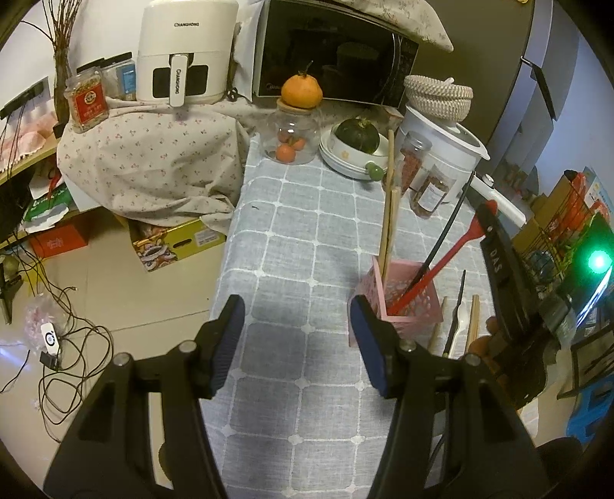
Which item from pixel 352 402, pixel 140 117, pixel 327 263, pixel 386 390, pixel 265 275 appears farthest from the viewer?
pixel 140 117

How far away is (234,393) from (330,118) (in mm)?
632

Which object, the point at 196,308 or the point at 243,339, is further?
the point at 196,308

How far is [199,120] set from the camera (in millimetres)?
444

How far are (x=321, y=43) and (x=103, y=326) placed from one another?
0.901m

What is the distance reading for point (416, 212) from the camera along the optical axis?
0.458m

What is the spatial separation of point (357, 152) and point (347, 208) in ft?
0.390

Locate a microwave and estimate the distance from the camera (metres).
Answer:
(334, 58), 0.420 metres

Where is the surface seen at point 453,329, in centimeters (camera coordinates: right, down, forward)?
(25.0, 14.1, 29.7)

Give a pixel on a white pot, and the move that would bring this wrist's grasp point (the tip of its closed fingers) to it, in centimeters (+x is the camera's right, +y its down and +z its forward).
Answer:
(445, 150), offset (30.9, -22.4, 26.1)

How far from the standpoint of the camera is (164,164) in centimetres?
45.0

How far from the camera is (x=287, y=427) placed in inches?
7.64

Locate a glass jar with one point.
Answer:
[294, 138]

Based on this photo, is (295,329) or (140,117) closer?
(295,329)

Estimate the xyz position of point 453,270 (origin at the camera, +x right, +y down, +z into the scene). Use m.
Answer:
(0.302, 0.056, 0.379)

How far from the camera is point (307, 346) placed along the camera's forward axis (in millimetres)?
262

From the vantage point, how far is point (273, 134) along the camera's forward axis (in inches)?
18.23

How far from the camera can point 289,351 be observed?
0.254 meters

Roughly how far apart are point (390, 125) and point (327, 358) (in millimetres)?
728

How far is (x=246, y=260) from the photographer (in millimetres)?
325

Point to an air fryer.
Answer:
[184,50]

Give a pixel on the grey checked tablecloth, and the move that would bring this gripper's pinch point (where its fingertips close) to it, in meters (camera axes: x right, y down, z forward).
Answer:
(299, 246), offset (0.005, -0.028, 0.224)

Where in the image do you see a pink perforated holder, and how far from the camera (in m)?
(415, 303), 0.249 m
